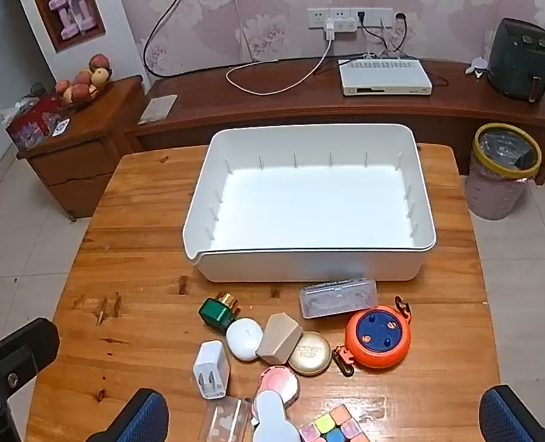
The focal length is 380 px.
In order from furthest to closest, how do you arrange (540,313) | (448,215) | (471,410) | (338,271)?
(540,313) > (448,215) > (338,271) > (471,410)

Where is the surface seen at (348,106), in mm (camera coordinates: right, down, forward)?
(246, -396, 1230)

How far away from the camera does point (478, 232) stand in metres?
1.246

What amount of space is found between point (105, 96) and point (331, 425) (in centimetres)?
149.7

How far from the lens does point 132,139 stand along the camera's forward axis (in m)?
1.404

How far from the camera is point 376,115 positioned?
1.260 metres

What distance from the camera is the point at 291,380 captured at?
1.300 feet

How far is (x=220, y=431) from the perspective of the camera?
377 millimetres

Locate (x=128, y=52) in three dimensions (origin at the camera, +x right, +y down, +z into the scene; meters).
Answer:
(-0.625, -0.734, 1.418)

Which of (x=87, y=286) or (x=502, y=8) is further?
(x=502, y=8)

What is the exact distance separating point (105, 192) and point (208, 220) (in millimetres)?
274

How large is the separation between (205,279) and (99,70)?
48.76 inches

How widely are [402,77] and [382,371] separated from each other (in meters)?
1.155

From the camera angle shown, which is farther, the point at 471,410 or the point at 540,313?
the point at 540,313

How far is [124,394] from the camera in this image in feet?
1.405

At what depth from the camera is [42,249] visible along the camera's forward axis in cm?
157.3

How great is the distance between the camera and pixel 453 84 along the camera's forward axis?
127.5cm

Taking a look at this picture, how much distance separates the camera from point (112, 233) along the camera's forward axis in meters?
0.613

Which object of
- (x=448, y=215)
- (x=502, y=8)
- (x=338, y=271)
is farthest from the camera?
(x=502, y=8)

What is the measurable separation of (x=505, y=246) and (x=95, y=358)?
4.342 feet

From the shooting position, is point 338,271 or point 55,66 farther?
point 55,66

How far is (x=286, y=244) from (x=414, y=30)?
127.6 centimetres

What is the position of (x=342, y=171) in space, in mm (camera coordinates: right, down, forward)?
(114, -84, 613)
